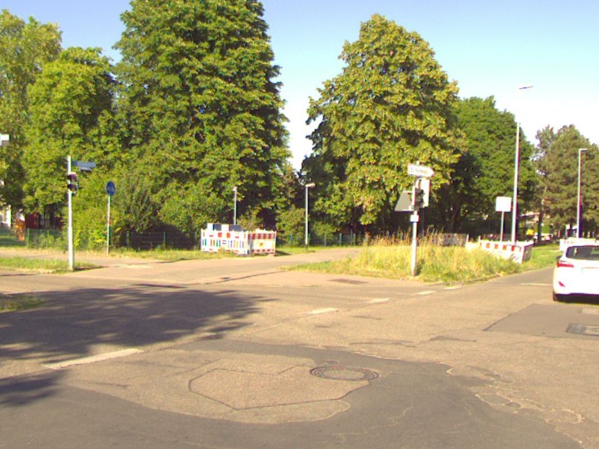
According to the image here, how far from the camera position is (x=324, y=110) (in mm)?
56245

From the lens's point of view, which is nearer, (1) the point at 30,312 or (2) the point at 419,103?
(1) the point at 30,312

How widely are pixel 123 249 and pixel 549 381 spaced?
2175 centimetres

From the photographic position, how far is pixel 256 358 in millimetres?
7529

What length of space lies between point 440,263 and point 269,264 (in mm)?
5502

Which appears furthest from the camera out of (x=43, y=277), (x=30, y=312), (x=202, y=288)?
(x=43, y=277)

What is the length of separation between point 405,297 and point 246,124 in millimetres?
28578

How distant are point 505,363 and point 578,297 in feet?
32.5

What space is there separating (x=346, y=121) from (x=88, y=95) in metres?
22.8

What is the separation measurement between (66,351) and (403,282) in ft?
42.7

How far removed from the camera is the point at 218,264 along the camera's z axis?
2189cm

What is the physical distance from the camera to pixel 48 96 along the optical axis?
134ft

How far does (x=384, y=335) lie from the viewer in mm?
9536

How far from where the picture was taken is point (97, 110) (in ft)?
136

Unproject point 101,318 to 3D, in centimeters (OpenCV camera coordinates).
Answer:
(-285, 131, 957)

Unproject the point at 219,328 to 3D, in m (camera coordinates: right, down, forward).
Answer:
(-1.11, 1.38, 9.38)

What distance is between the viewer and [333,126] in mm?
54717

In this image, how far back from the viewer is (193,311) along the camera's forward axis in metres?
10.7

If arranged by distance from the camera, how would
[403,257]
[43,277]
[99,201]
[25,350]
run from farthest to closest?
[99,201], [403,257], [43,277], [25,350]

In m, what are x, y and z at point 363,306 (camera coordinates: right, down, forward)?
(1.13, 1.45, 12.70)

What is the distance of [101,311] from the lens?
1030cm

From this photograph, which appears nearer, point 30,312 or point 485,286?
point 30,312
